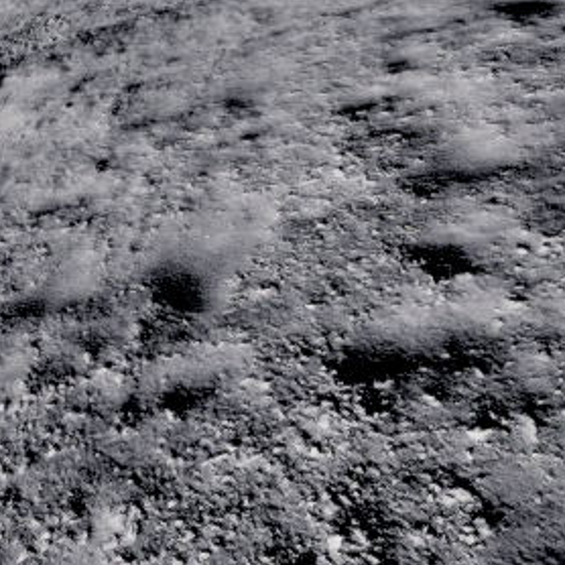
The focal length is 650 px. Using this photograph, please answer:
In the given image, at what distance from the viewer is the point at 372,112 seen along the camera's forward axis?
7.13 meters

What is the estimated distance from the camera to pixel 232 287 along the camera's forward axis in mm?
5583

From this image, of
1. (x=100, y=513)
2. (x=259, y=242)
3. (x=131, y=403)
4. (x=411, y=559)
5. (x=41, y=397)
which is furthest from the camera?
(x=259, y=242)

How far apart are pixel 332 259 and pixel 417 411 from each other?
182 cm

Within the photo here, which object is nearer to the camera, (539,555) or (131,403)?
(539,555)

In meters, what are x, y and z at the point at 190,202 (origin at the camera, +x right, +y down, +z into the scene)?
(-0.98, -0.91, 7.20)

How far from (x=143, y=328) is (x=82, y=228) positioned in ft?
8.46

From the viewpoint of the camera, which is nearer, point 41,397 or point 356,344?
point 356,344

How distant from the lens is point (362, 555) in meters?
3.29

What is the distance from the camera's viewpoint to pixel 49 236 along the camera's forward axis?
7928 mm

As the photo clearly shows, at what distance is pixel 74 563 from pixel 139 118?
7385mm

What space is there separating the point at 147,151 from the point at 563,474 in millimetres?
7117

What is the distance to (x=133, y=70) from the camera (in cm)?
1269

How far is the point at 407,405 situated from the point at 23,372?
347 centimetres

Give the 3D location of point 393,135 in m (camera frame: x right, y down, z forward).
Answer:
(1.15, -1.54, 6.53)

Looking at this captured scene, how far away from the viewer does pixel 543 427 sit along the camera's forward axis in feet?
10.9

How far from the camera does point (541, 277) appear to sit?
4120 mm

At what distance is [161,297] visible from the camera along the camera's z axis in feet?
19.4

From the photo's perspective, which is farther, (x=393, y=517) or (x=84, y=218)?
(x=84, y=218)

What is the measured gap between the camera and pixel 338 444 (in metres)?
3.85

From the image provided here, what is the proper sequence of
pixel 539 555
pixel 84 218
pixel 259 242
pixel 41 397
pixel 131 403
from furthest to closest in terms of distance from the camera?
pixel 84 218, pixel 259 242, pixel 41 397, pixel 131 403, pixel 539 555

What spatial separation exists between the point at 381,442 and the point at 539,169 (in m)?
2.70

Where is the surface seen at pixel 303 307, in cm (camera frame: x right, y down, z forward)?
(18, 16, 495)
